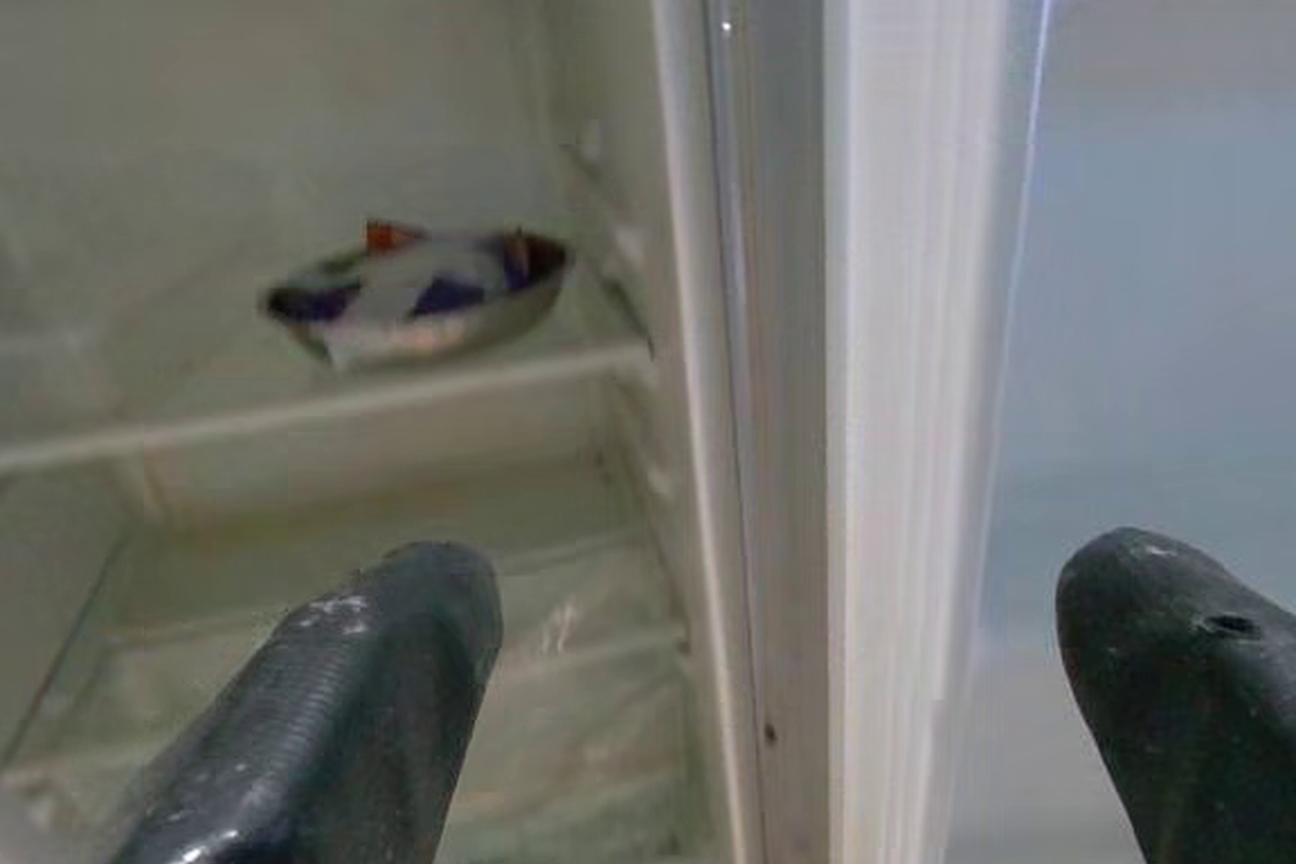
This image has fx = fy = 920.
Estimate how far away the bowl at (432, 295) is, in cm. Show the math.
Real size ≈ 14.4 cm
Endpoints: (264, 295), (556, 295)
Apparent size = 556 − 264 = 292 px
Distance from the camera = focal length × real size ÷ apparent size = 920 × 14.4 ÷ 292 = 45.4 cm
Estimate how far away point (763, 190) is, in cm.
30.4
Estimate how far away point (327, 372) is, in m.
0.44
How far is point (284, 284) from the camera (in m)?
0.47
